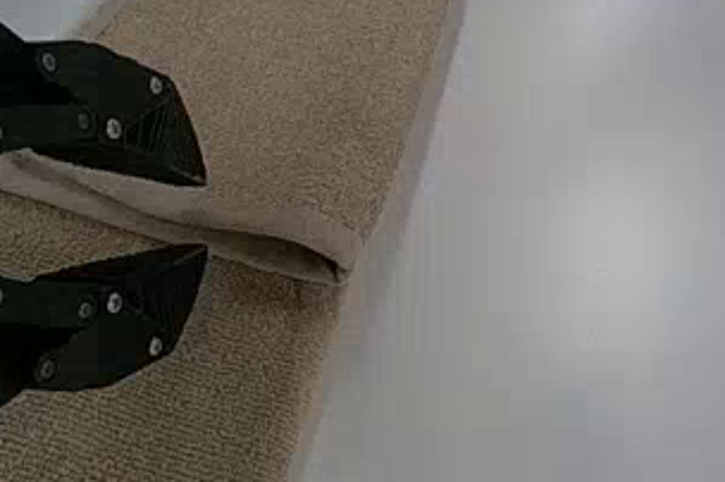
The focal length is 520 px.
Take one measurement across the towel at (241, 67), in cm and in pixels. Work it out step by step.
Physical size ≈ 18.1 cm
Edges: (96, 22), (410, 120)
Apparent size = √((410 − 96)² + (120 − 22)²) = 329 px
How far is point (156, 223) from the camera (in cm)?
23.5
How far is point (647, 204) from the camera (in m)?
0.336
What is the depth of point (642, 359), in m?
0.274
